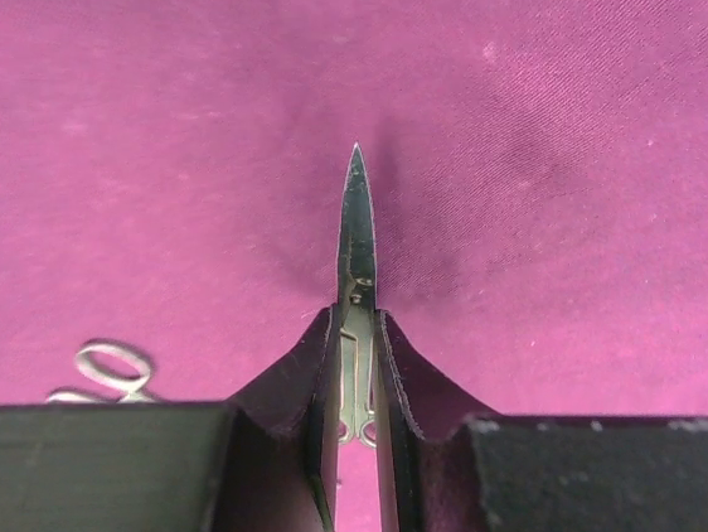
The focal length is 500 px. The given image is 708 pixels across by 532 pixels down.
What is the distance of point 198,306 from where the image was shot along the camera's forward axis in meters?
0.16

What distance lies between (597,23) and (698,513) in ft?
0.35

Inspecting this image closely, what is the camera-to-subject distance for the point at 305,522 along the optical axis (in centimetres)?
6.5

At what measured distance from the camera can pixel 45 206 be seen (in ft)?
0.45

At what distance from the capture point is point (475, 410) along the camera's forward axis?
0.258 ft

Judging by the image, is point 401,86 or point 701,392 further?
point 701,392

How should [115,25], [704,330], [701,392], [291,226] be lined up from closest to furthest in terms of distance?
[115,25]
[291,226]
[704,330]
[701,392]

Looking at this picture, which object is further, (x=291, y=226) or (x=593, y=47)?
(x=291, y=226)

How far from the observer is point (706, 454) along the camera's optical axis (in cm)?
3.1

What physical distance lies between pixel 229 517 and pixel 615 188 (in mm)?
126

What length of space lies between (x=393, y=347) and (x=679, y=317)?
10.9 cm

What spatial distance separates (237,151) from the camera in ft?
0.41

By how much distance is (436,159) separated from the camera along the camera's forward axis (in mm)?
126

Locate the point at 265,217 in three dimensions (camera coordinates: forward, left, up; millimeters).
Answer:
(138, 25, 14)

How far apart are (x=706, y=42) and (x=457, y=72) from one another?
0.05m

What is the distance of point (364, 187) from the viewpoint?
0.426ft

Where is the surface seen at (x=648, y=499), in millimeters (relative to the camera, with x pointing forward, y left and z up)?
(30, -18, -14)
